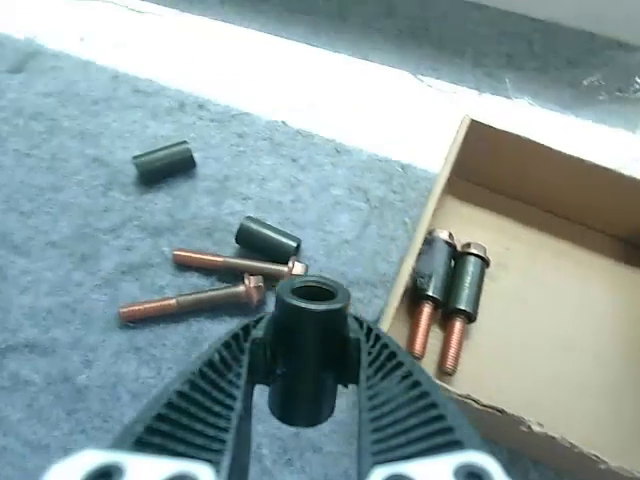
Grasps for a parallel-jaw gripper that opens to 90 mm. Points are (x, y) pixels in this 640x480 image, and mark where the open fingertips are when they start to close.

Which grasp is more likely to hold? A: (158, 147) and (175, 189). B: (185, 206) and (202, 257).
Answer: A

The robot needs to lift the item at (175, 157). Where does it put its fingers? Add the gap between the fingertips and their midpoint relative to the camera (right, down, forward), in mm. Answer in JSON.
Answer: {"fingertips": [[159, 137], [175, 202]], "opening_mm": 54, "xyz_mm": [-102, -45, 280]}

